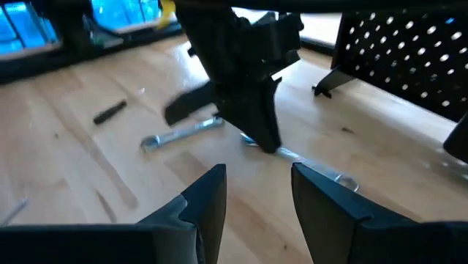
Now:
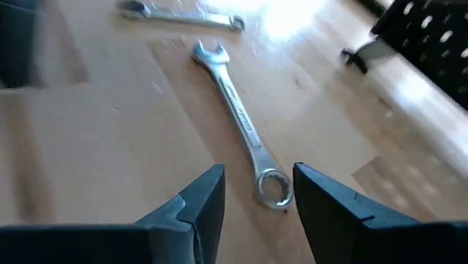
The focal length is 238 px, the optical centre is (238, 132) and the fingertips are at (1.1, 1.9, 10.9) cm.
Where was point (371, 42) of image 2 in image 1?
[329, 73]
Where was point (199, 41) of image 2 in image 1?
[197, 146]
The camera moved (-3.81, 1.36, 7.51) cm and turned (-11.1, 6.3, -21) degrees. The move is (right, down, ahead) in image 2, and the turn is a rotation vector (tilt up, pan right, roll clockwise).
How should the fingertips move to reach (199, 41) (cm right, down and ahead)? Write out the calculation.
In image 1: (197, 146)
Lens distortion: small
With the camera's turn undone = (197, 146) rotated by (11.1, -6.3, 21) degrees = (175, 79)
Disparity in y = 79 − 41 = 38 px
Pixels from centre = 79 − 132 = -53 px
Depth = (focal length × move down − pixels from centre × move ahead) / disparity = (238 × 1.36 − (-53) × 7.51) / 38 = (323.68 − (-398.03)) / 38 = 721.71 / 38 = 19.0 cm
Right of the camera = (x − centre x) × depth / focal length = (199 − 238) × 19.0 / 238 = -3.1 cm
Down from the camera = (y − centre y) × depth / focal length = (41 − 132) × 19.0 / 238 = -7.3 cm
From the fingertips = (right, down, depth) − fingertips = (-3.1, -7.3, 19.0) − (1.1, 1.9, 10.9) = (-4.2, -9.2, 8.1) cm
Between the fingers? no
